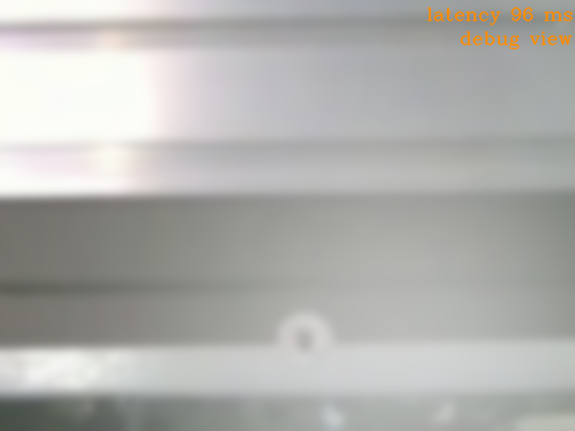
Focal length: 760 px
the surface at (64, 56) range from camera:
25 centimeters.
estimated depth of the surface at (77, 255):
7 centimeters.
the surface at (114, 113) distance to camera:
25 centimeters.
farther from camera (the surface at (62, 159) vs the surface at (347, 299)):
The surface at (62, 159).
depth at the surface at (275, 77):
25 centimeters.
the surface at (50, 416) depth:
22 centimeters.
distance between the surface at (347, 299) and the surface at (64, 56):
21 centimeters.
